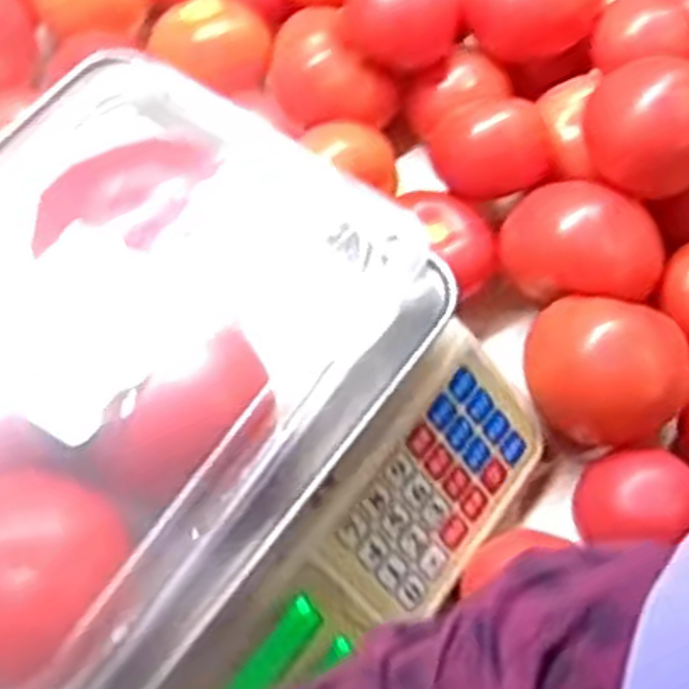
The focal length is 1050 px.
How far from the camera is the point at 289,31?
2.054 feet

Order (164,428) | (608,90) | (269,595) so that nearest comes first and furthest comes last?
(164,428), (269,595), (608,90)

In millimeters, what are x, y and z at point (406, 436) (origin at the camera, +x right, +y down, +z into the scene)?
(30, 44, 512)

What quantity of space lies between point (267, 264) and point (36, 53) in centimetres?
31.2

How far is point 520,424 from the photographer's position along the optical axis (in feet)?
1.826

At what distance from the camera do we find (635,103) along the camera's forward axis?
1.769ft

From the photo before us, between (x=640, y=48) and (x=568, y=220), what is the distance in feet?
0.413

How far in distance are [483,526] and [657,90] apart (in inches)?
9.55

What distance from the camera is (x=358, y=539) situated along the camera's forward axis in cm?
50.7

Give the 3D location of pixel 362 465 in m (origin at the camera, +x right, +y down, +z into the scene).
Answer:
(0.009, 0.056, 0.500)

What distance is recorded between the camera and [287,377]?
0.446 m

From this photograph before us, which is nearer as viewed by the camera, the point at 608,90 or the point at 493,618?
the point at 493,618

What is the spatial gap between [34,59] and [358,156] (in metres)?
0.229

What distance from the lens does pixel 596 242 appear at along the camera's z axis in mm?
563

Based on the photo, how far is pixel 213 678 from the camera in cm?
47.5

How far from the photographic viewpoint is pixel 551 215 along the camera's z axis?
1.862 feet

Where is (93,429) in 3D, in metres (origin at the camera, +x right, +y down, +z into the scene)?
(-0.094, 0.031, 0.402)

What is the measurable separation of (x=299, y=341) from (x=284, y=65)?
0.245 meters

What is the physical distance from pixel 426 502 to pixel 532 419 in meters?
0.080

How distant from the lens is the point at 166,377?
1.365 ft

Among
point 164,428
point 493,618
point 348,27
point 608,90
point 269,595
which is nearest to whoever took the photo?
point 493,618

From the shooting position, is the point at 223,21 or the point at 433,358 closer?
the point at 433,358

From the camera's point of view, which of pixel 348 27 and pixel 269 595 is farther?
pixel 348 27
